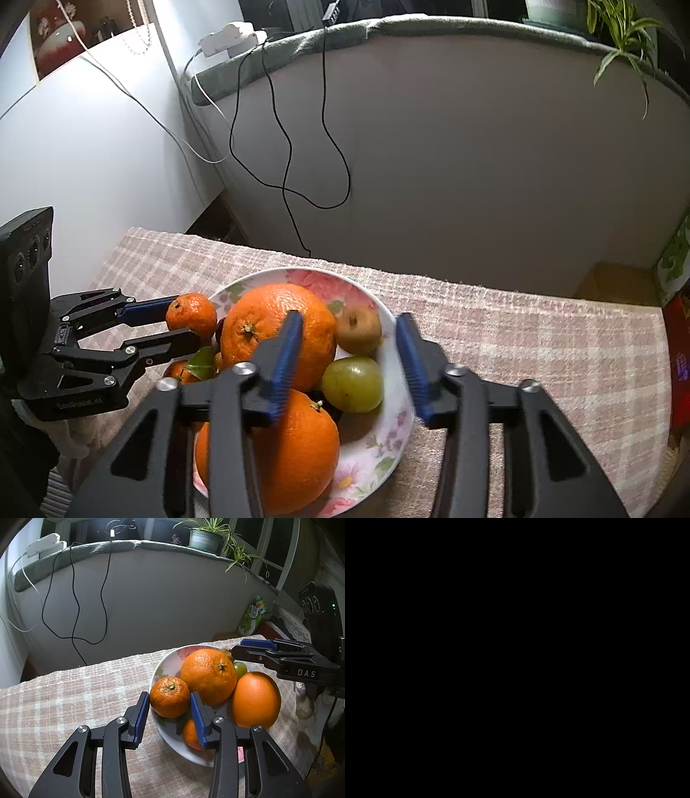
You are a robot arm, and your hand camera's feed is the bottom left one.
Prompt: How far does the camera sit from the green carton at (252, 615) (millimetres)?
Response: About 703 mm

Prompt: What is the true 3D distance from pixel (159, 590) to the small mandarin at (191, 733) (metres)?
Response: About 0.457 m

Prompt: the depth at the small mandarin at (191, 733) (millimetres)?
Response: About 105 mm

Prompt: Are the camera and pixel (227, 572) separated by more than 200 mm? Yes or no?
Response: Yes

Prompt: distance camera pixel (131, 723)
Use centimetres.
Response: About 7.7 cm

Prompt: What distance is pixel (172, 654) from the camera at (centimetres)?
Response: About 18.6 cm

